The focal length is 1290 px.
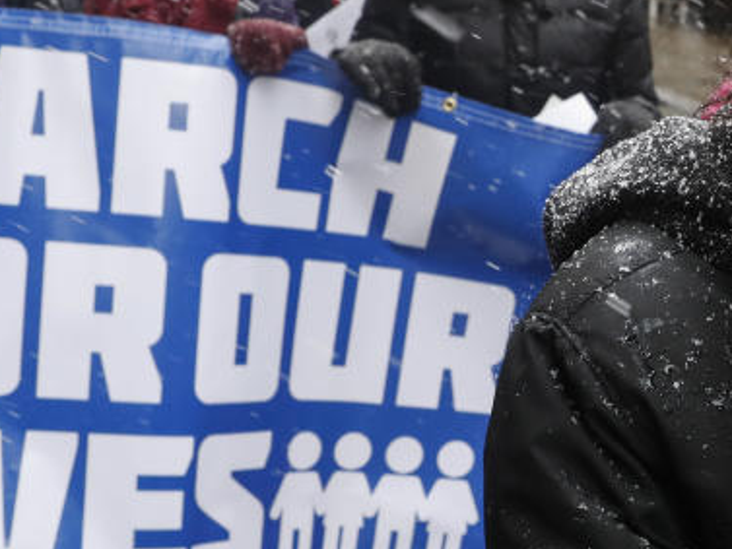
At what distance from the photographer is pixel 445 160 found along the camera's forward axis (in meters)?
2.85

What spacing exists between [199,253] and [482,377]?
0.70m

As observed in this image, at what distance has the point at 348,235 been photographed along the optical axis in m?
2.84

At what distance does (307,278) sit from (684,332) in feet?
5.61

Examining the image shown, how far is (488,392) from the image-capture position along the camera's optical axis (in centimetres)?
296

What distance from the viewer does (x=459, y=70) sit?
339 centimetres

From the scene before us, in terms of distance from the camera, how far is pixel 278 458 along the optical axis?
2.82 meters

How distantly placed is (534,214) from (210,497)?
0.93 m

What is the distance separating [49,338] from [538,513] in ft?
5.80

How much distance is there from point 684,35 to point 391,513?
18.1 m

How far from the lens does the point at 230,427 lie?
2776 millimetres

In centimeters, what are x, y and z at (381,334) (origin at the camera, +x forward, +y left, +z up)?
(287, -4, -13)

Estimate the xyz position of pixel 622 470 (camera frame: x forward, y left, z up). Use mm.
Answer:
(1115, -224, -172)

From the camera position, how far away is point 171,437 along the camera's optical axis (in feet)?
8.98

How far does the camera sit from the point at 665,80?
14105mm

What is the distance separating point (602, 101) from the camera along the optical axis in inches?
137

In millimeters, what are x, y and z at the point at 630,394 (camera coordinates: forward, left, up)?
(1123, -233, -107)

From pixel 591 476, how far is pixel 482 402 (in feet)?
6.03

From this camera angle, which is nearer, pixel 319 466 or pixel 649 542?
pixel 649 542

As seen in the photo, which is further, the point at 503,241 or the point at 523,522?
the point at 503,241

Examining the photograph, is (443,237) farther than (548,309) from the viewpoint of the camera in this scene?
Yes
